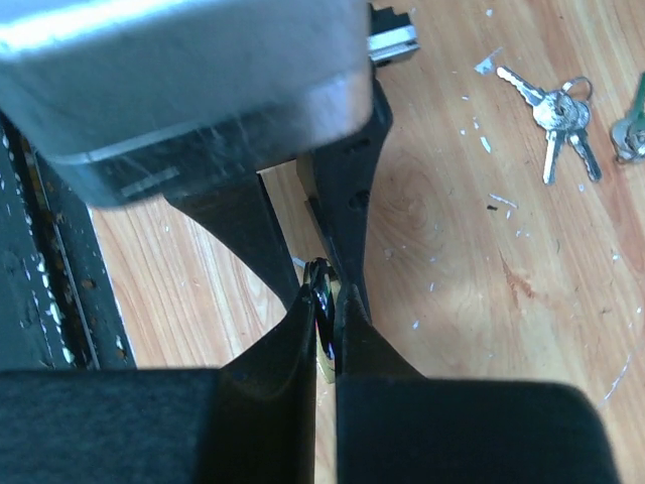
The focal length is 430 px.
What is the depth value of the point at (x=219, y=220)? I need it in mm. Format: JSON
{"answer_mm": 119}
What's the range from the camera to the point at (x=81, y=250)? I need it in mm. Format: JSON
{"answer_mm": 256}
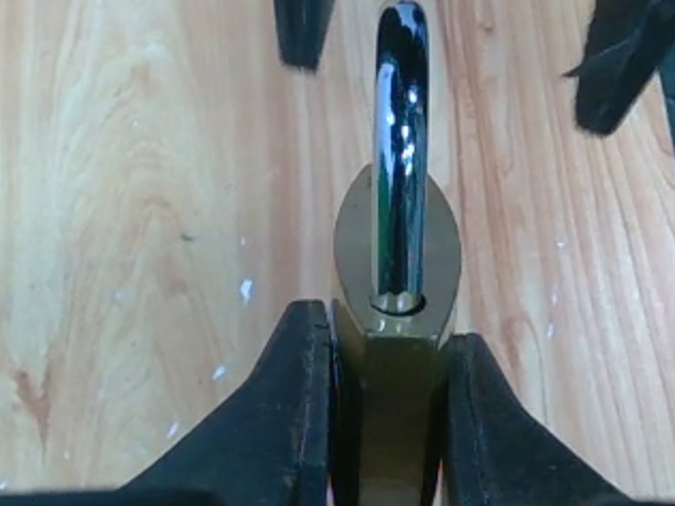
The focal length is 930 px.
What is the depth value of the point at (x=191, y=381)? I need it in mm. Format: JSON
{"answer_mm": 281}
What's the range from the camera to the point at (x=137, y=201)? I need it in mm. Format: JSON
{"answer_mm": 301}
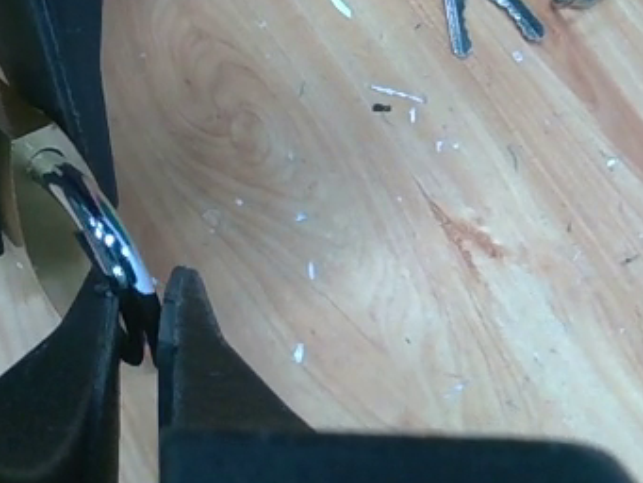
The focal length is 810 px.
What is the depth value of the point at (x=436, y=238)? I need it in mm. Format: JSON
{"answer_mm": 221}
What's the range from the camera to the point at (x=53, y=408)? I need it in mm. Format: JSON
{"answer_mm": 81}
